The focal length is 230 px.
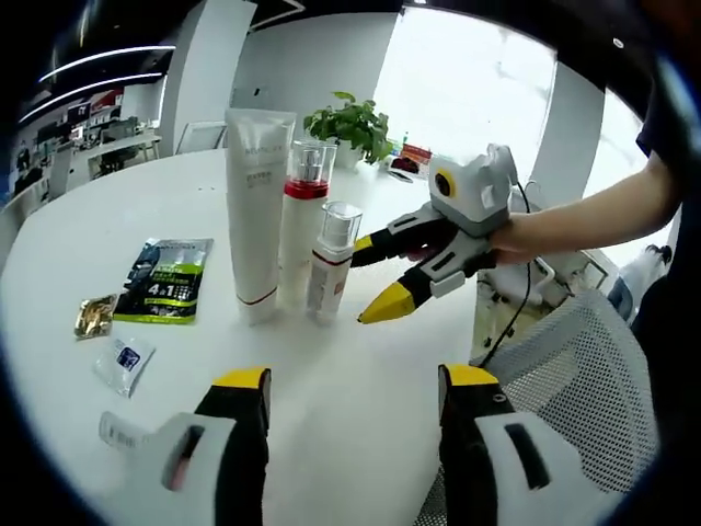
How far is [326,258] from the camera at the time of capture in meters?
0.185

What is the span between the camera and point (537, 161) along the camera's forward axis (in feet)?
5.139

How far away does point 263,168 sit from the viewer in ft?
0.460

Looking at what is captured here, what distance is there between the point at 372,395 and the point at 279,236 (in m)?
0.161

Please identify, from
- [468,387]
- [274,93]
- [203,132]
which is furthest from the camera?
[274,93]

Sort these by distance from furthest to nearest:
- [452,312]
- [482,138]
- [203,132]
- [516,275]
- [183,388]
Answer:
[482,138] → [516,275] → [203,132] → [452,312] → [183,388]

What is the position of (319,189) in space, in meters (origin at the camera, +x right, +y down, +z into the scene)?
(-0.032, -0.064, 0.193)

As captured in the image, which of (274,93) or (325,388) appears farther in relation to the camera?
(274,93)

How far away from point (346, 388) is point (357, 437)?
47 mm

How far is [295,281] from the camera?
0.236 metres

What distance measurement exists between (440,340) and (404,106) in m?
2.499

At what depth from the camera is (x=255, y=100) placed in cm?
254.3

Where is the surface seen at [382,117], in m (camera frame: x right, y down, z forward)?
(0.125, -0.666, 0.914)

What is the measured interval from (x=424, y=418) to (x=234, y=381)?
0.168 metres

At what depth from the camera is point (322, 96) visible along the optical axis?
2240 millimetres

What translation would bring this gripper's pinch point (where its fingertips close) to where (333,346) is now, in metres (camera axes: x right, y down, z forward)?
(-0.019, 0.032, 0.091)

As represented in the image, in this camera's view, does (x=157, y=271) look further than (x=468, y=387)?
Yes

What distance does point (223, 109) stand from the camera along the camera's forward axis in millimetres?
2084

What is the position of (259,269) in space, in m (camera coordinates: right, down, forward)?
(-0.079, 0.005, 0.179)

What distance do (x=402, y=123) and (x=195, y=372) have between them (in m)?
2.585

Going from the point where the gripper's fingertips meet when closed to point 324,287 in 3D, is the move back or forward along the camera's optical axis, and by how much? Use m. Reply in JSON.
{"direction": "forward", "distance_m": 0.075}

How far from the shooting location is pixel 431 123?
1978 mm

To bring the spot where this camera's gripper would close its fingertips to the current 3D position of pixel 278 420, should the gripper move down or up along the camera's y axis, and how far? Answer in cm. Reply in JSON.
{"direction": "down", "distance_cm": 7.1}

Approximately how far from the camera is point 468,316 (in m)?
0.300

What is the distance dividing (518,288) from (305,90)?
120.38 inches

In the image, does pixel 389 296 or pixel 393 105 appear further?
pixel 393 105

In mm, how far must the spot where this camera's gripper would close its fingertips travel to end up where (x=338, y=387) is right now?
81
